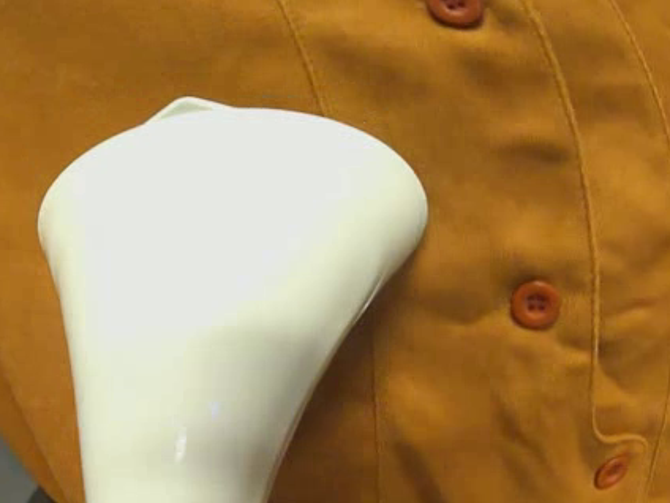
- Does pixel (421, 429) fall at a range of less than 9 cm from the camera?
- no
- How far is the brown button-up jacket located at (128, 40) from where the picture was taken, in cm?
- 12.5 cm
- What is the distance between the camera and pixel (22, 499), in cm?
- 16.1 cm
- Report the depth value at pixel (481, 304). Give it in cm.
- 14.4 cm
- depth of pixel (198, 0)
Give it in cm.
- 12.4 cm
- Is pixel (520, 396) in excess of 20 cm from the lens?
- no
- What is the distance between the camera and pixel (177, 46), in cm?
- 12.8 cm
